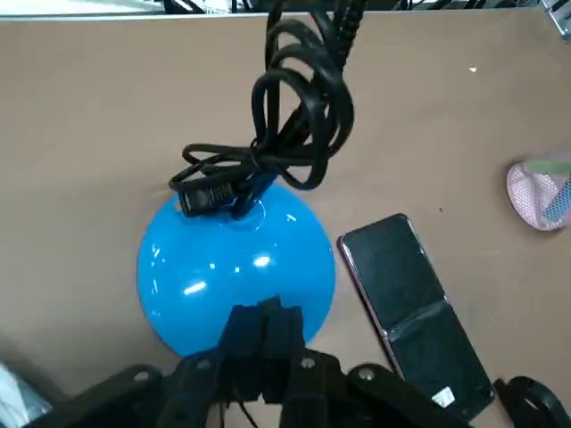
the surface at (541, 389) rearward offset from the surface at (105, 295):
51 millimetres
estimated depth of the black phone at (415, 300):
281 millimetres
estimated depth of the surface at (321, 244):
263 millimetres
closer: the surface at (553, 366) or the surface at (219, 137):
the surface at (219, 137)
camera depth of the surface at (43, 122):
232 millimetres
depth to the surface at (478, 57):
436 millimetres
